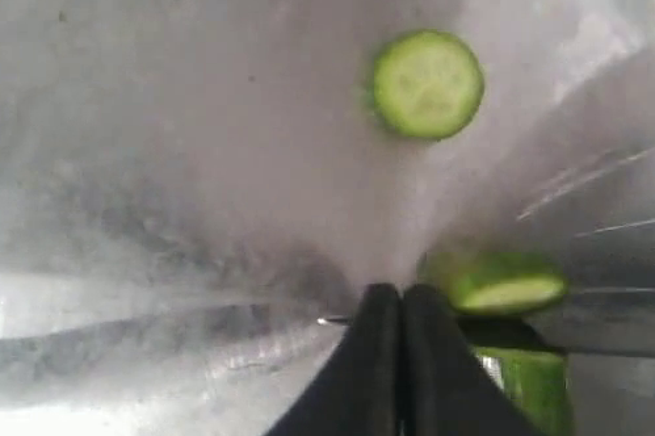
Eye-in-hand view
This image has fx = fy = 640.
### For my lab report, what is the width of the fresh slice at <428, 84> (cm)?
2.7 centimeters.

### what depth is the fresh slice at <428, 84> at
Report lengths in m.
0.152 meters.

